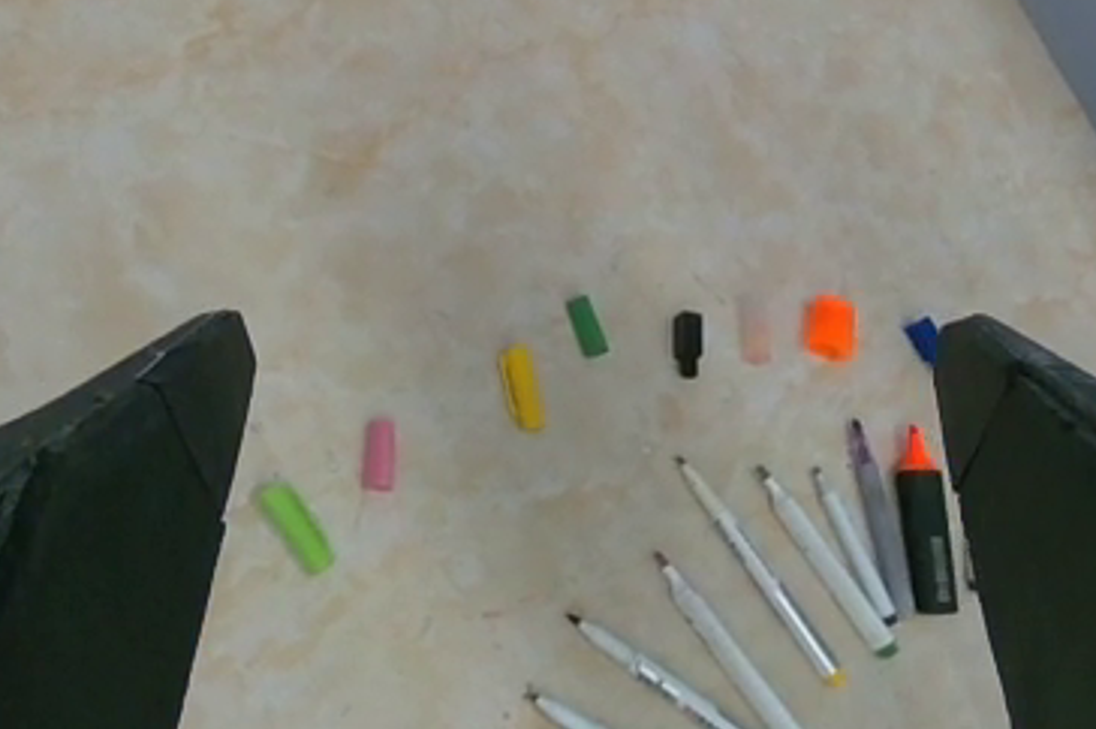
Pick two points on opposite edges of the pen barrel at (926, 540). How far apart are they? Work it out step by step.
Real size ≈ 7.1 cm
Edge pixels: (918, 472), (935, 612)
Apparent size = √((935 - 918)² + (612 - 472)²) = 141 px
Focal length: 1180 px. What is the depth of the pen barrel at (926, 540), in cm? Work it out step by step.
Distance from the camera = focal length × real size / apparent size = 1180 × 7.1 / 141 = 59.4 cm
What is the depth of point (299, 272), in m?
0.555
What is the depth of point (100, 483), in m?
0.104
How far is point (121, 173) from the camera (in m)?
0.541
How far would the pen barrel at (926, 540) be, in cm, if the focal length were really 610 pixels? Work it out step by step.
Distance from the camera = focal length × real size / apparent size = 610 × 7.1 / 141 = 30.7 cm
